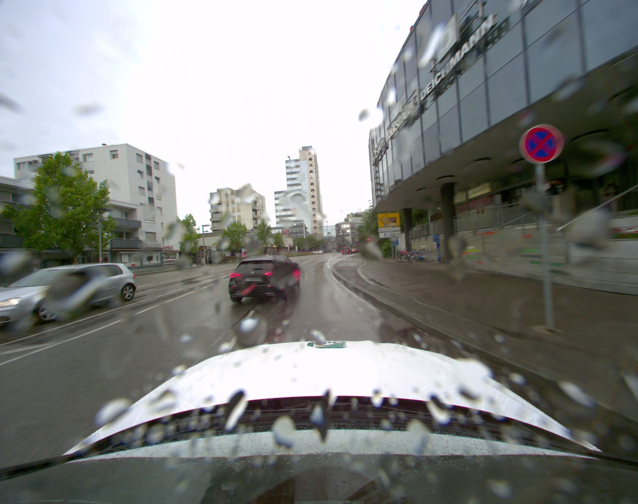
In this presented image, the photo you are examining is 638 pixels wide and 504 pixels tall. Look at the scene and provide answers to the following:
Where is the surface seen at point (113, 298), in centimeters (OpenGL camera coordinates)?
(-731, -164, -829)

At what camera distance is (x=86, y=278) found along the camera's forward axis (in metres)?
7.79

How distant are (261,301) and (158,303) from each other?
425 cm

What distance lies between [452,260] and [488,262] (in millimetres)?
3862

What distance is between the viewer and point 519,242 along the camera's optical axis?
1059 centimetres

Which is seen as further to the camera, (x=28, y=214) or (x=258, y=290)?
(x=28, y=214)

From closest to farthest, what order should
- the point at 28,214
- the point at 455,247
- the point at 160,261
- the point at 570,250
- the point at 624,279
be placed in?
the point at 624,279, the point at 570,250, the point at 455,247, the point at 28,214, the point at 160,261

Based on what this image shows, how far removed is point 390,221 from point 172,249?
41.5m

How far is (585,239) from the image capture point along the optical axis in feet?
20.2

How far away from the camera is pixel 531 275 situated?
737 centimetres

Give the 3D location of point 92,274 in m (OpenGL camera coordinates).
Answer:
(-7.58, -0.78, -7.82)

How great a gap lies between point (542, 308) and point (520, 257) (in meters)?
5.25

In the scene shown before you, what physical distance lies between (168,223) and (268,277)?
1912 inches

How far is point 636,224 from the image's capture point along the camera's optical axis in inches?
225

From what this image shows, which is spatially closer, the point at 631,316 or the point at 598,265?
the point at 631,316

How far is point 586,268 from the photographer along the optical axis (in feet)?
20.1

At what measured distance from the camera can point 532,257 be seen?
856cm

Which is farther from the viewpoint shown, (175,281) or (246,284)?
(175,281)

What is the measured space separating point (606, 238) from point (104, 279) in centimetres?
1433

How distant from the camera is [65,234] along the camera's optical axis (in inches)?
805

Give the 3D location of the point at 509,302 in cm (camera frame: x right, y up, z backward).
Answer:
(418, -114, -535)

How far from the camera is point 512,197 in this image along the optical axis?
13.5 feet

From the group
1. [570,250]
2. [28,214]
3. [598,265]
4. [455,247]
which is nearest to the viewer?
[598,265]
